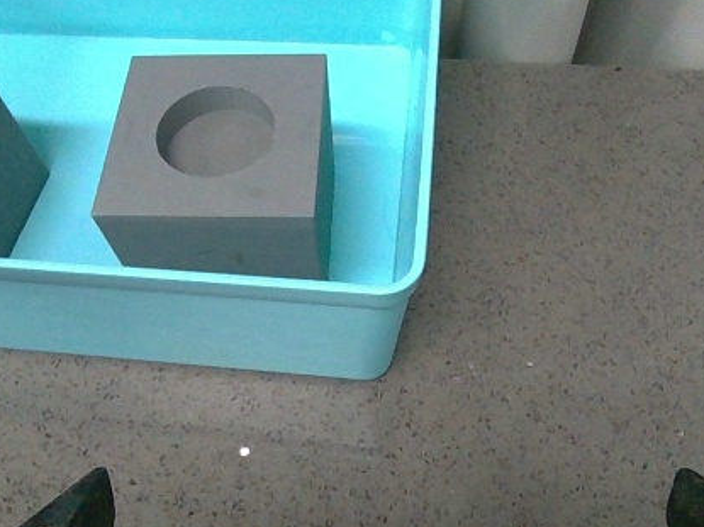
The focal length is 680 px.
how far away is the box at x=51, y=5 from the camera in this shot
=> 41.1 centimeters.
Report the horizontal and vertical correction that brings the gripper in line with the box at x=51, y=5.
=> Left by 17.5 centimeters, then up by 3.9 centimeters.
